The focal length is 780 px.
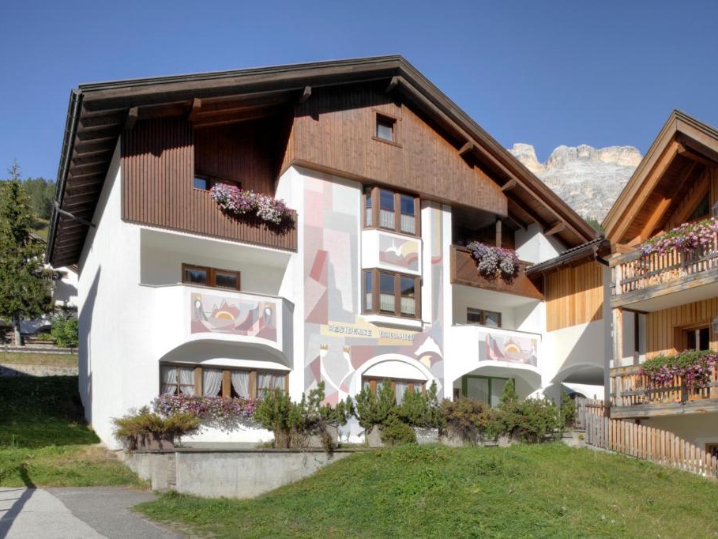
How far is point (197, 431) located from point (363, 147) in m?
10.8

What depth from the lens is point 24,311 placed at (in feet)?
164

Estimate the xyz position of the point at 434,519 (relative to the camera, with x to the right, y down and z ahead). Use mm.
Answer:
(1232, 4062, 12608)

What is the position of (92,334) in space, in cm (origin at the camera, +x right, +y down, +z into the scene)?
(-910, 222, 2631)

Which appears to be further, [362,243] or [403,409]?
[362,243]

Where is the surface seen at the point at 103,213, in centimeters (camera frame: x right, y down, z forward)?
(-804, -175, 2427)

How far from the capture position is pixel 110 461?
1989 centimetres

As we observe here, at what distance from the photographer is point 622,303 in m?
21.7

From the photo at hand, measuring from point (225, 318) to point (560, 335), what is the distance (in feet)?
43.0

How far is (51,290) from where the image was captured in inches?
2226

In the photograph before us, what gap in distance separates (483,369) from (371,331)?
490 centimetres

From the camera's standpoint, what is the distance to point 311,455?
61.1 ft

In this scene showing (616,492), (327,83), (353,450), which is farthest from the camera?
(327,83)

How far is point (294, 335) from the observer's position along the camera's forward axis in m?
23.8

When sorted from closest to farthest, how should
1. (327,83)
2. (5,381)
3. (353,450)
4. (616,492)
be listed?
(616,492) → (353,450) → (327,83) → (5,381)

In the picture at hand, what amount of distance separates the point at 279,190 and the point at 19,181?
31447 mm

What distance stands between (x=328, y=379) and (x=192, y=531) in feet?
37.8

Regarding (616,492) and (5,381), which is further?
(5,381)

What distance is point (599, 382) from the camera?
33.8 metres

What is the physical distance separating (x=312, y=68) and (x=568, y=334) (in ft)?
43.1

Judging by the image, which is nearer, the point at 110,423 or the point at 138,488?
the point at 138,488

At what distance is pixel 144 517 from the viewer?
1387 centimetres

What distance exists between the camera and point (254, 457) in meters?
17.6
